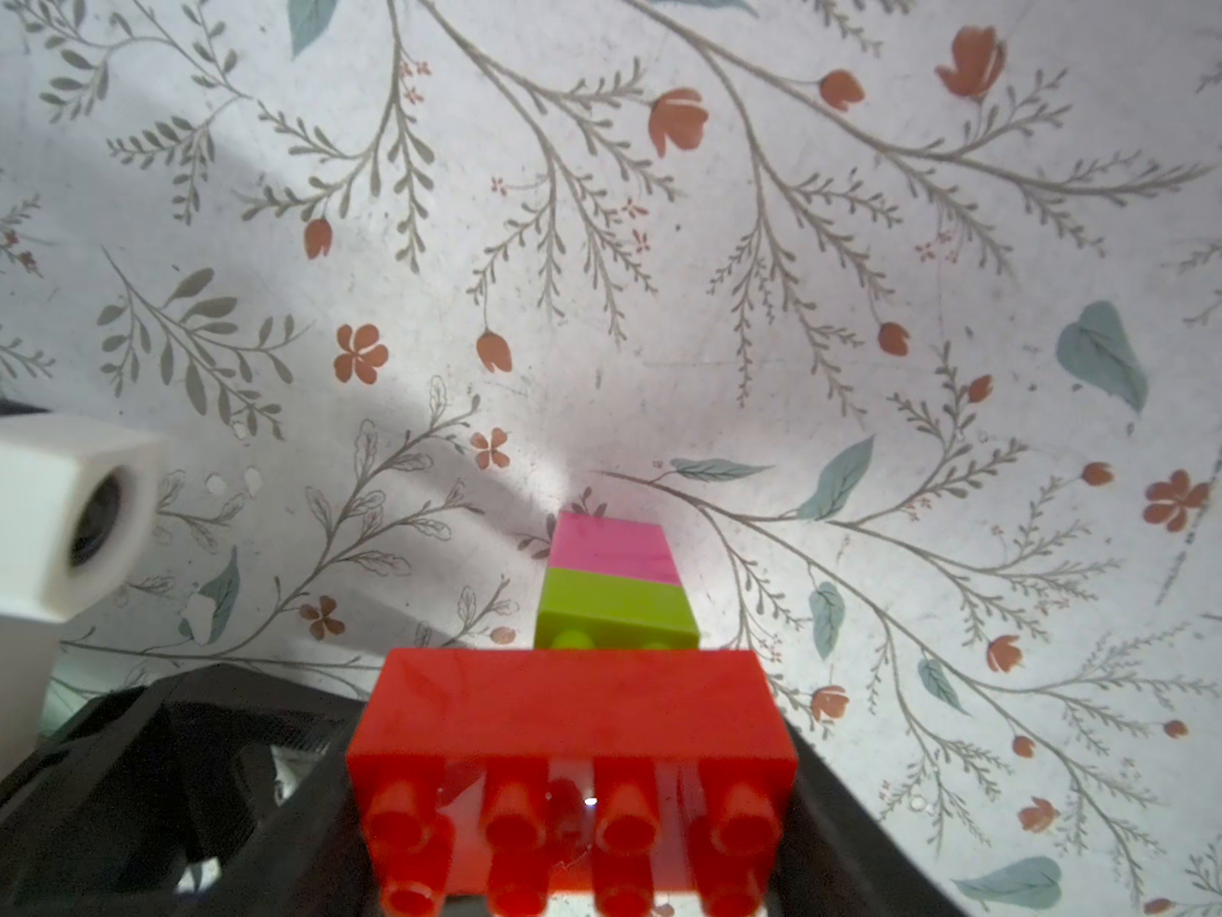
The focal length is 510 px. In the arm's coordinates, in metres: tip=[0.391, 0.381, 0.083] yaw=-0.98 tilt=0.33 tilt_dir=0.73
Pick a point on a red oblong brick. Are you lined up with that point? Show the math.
Red oblong brick: at (573, 714)
Going straight down, the gripper lands at: (573, 741)
Gap right in the picture ≈ 0.000 m
Gap up in the picture ≈ 0.017 m
Picture right, in the arm's axes = (cos(yaw), sin(yaw)) = (cos(-0.98), sin(-0.98)) = (0.557, -0.830)
Picture up, in the arm's axes = (-sin(yaw), cos(yaw)) = (0.830, 0.557)
Move = gap right × picture right + gap up × picture up = 0.000 × (0.557, -0.830) + 0.017 × (0.830, 0.557) = (0.014, 0.009) m
Goal = tip + move = (0.391, 0.381) + (0.014, 0.009) = (0.405, 0.390) m
Distance to move = √(0.014² + 0.009²) = 0.017 m
Lined up (within 0.02 m)? 0.017 < 0.02, so yes
